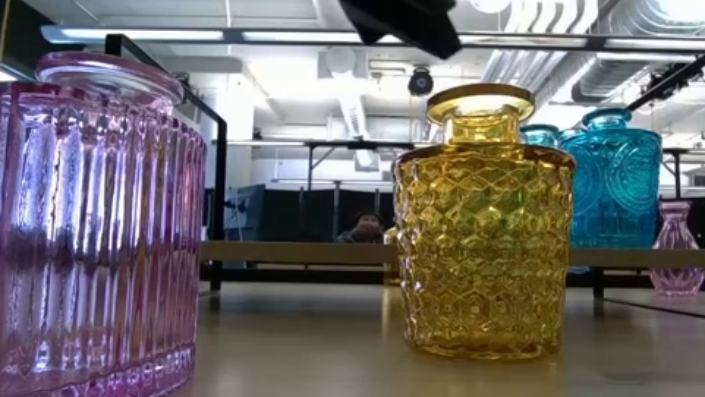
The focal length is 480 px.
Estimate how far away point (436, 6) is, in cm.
19.0
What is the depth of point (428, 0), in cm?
19.0
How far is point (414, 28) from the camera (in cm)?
23.0
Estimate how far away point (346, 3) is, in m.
0.252
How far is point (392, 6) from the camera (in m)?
0.238
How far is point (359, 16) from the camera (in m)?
0.257
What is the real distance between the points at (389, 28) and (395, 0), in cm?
1.3
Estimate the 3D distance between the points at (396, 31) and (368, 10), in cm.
1.8
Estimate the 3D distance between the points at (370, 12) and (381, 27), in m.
0.010
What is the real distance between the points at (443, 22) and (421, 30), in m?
0.011
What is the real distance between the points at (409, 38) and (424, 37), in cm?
1.1
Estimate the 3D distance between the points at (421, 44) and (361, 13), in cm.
4.2
